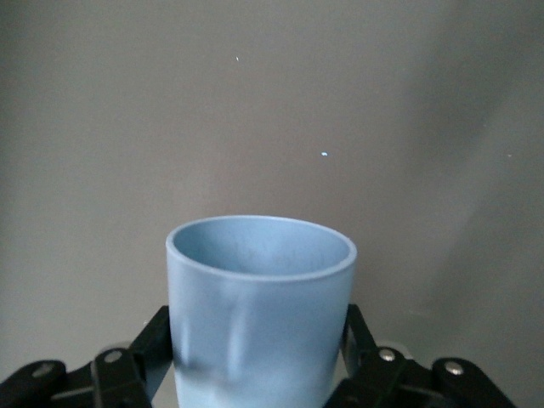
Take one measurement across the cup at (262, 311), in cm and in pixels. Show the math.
Actual size ≈ 6.6 cm
Opposite edges: (169, 311), (346, 311)
Size in the image = 346 − 169 = 177 px
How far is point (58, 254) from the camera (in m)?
0.543
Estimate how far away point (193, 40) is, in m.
0.411
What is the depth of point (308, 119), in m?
0.418
